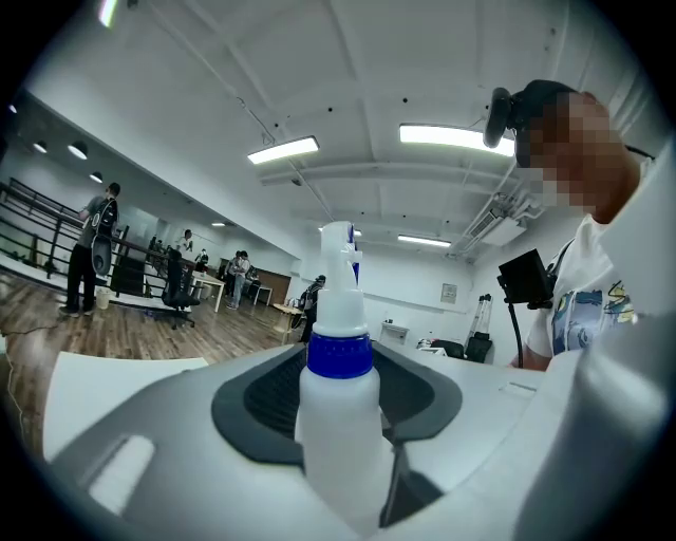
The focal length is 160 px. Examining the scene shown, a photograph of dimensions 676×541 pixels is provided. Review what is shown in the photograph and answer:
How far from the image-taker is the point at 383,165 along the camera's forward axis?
227.8 cm

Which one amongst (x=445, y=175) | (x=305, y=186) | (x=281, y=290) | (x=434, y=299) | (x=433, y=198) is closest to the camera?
(x=445, y=175)

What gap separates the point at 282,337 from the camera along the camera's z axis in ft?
10.110

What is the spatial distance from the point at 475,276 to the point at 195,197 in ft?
22.446

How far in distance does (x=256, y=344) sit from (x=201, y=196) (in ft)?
9.520

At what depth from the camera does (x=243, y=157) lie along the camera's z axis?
2815 mm

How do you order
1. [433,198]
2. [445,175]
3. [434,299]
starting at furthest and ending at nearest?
[434,299]
[433,198]
[445,175]

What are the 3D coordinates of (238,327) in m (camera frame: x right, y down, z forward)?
(-1.968, 1.180, 2.785)

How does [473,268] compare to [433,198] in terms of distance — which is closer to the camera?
[433,198]

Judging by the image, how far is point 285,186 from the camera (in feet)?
11.796

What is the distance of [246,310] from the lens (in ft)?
13.689

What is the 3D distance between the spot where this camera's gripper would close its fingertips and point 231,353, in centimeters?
250.3

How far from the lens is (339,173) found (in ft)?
8.967

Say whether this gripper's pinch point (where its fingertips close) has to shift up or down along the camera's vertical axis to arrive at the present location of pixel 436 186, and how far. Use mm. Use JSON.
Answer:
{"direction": "up", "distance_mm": 1520}

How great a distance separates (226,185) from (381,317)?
5103 mm

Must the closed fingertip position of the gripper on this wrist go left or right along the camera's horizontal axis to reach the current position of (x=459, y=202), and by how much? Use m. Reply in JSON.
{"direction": "right", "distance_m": 2.395}

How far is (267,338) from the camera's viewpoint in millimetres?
2773

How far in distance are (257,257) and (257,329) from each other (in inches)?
130.75

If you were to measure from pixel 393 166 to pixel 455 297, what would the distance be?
152.26 inches

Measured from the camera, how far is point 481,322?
9.210 ft

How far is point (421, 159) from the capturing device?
204.7cm

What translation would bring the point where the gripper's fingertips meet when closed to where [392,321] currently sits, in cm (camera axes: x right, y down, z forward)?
(158.0, 149.3, 421.0)

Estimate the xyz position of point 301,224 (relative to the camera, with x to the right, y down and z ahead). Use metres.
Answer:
(-1.191, -1.463, 5.198)

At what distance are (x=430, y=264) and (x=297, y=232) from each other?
4.278 metres

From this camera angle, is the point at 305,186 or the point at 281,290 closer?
the point at 305,186

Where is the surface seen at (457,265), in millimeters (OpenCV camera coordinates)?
(3539, -65, 4034)

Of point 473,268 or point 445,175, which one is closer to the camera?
point 445,175
